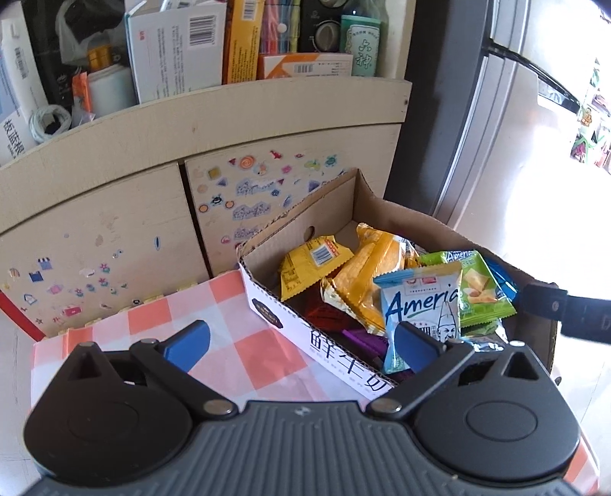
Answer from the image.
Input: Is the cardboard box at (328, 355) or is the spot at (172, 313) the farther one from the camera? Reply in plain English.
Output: Checking the cardboard box at (328, 355) against the spot at (172, 313), the farther from the camera turns out to be the spot at (172, 313).
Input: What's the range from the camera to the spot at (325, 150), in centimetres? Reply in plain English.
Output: The spot at (325, 150) appears at a camera distance of 29.7 cm.
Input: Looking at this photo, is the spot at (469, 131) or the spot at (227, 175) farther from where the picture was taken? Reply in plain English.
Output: Looking at the spot at (469, 131) and the spot at (227, 175), the one further back is the spot at (469, 131).
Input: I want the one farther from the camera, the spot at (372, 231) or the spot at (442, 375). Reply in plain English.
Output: Between the spot at (372, 231) and the spot at (442, 375), the greater distance from the camera belongs to the spot at (372, 231).
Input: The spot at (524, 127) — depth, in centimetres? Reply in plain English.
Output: From the lens, the spot at (524, 127) is about 27.3 cm away.
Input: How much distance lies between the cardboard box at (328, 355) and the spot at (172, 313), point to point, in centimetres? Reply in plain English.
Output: The distance from the cardboard box at (328, 355) to the spot at (172, 313) is 18.4 cm.
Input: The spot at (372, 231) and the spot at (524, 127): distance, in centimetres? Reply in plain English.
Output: Between the spot at (372, 231) and the spot at (524, 127), the distance is 28.0 cm.
